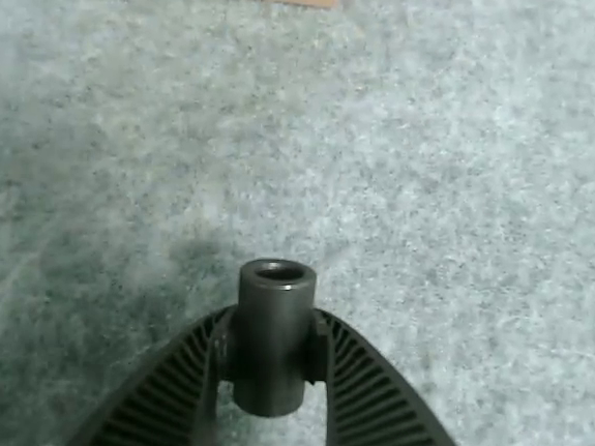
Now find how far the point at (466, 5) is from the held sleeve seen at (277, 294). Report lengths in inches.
7.4 inches
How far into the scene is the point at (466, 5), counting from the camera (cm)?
22.6 centimeters
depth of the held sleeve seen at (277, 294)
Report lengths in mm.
110 millimeters
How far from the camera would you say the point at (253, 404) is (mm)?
119 millimeters
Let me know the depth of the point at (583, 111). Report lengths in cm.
20.8 centimeters
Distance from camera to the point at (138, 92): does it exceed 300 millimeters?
No
